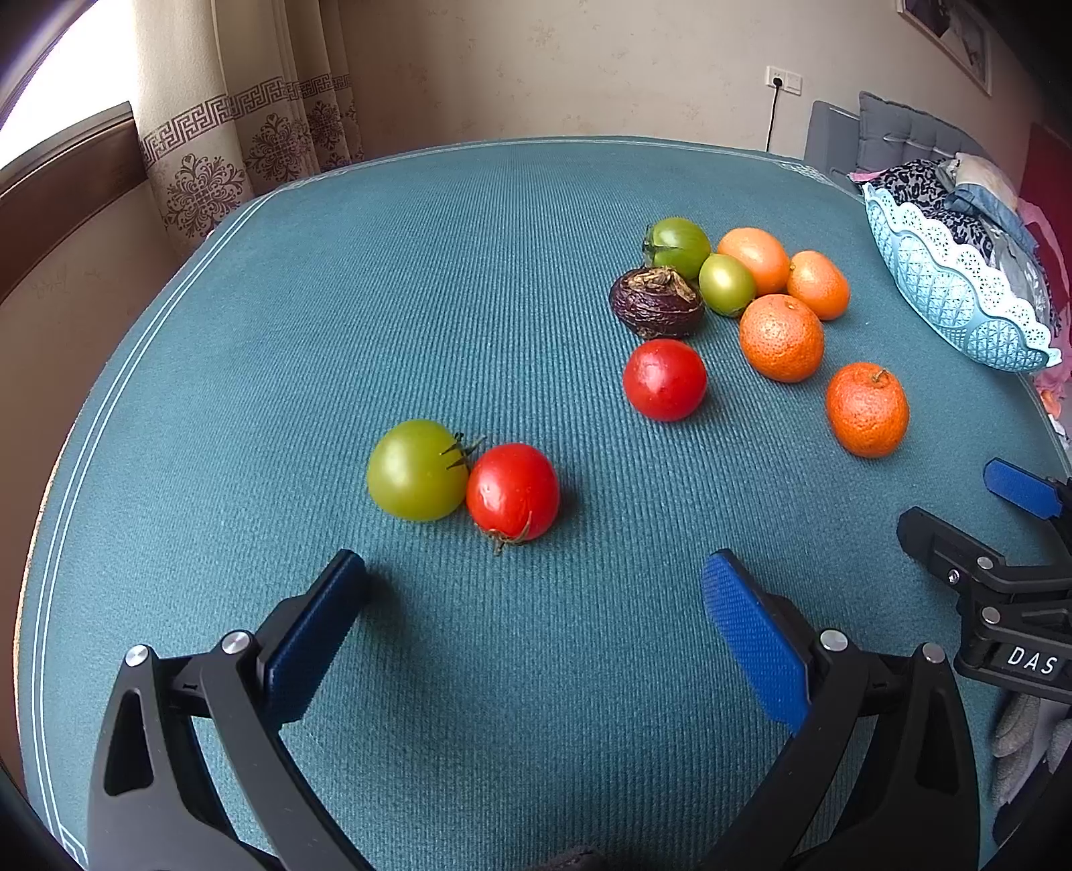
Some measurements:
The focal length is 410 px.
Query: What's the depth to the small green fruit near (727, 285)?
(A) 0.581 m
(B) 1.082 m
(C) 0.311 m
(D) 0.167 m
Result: D
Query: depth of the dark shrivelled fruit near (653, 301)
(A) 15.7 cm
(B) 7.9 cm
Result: A
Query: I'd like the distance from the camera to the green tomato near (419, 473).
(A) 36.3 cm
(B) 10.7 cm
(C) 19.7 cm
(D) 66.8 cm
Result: B
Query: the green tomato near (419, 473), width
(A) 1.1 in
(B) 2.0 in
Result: A
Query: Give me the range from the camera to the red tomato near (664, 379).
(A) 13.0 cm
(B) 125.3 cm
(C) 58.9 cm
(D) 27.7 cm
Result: A
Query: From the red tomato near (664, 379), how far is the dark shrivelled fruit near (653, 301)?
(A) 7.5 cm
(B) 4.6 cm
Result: B
